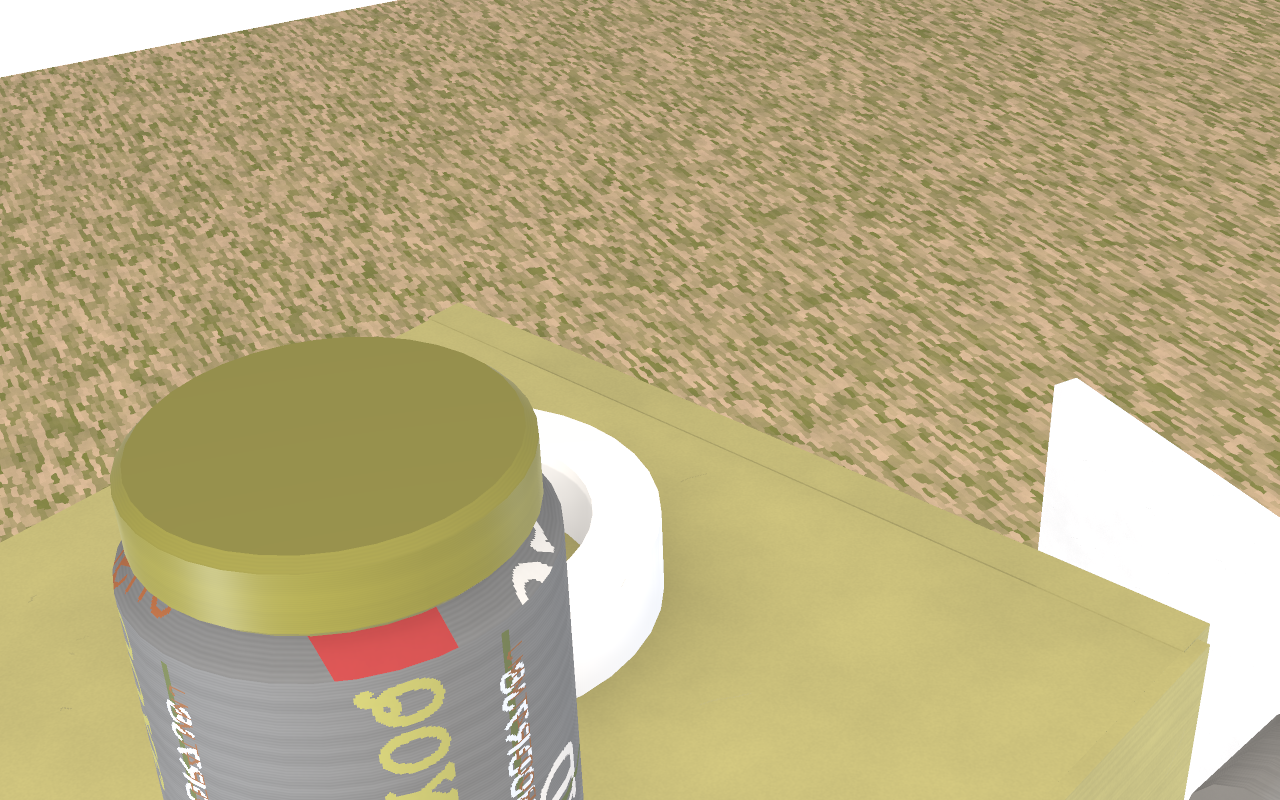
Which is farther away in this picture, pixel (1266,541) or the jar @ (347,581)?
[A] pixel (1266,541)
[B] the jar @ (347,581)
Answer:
[A]
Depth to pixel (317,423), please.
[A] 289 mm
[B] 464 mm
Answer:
[A]
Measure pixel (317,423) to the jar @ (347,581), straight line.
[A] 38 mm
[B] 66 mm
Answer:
[A]
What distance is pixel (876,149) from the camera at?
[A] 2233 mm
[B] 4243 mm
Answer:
[B]
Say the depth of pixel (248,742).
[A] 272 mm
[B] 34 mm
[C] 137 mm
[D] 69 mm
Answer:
[A]
